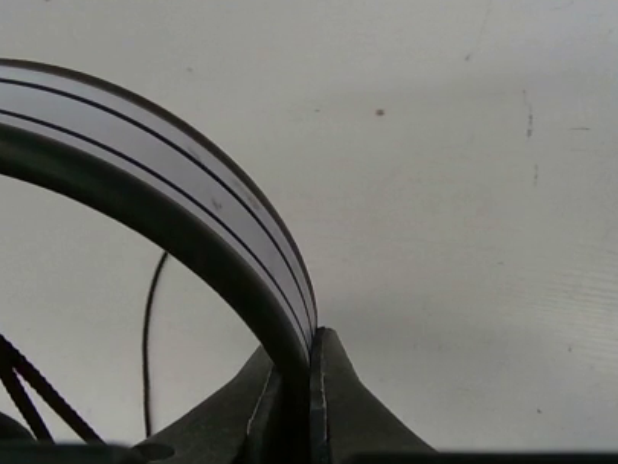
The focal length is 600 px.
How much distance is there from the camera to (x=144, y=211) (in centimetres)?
9.1

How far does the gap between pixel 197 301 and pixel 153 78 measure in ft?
0.753

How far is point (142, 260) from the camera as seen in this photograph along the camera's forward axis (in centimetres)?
55.3

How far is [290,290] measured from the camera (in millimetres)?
116

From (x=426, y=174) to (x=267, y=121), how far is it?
153mm

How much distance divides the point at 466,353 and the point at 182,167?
1.053 ft

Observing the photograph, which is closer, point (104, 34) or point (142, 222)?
point (142, 222)

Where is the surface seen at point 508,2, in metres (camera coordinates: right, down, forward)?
(0.139, -0.159, 0.421)

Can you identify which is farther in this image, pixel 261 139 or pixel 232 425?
pixel 261 139

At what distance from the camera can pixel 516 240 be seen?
15.14 inches

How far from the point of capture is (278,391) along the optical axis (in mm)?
100

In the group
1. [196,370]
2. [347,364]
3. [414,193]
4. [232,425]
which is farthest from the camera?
[196,370]

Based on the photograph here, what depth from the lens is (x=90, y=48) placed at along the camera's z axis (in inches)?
25.72

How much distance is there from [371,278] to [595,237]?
0.499ft

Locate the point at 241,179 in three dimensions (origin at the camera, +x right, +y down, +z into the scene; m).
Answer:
(-0.013, -0.010, 0.120)

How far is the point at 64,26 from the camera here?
685 mm

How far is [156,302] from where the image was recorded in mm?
534

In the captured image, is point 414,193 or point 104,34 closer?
point 414,193

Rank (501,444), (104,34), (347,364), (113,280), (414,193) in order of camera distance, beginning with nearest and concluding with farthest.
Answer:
(347,364) → (501,444) → (414,193) → (113,280) → (104,34)

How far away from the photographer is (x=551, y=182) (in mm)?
381

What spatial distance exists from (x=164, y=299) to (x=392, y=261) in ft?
0.717

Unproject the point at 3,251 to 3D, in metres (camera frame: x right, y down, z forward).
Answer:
(-0.335, 0.022, 0.665)

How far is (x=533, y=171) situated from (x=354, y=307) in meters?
0.154
